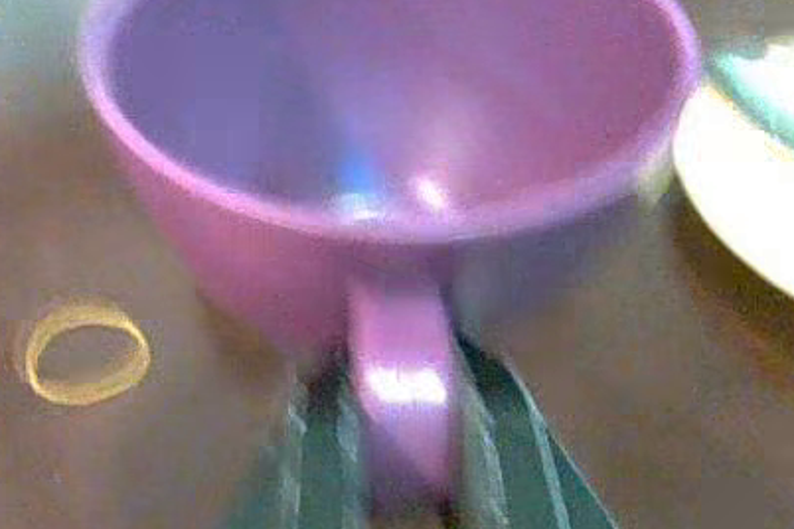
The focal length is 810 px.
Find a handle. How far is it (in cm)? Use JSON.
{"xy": [403, 356], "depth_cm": 9.3}
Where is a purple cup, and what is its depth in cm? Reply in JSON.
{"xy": [382, 117], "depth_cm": 18.7}
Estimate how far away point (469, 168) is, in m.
0.183
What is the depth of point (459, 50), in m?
0.175
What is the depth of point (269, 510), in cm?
7.6
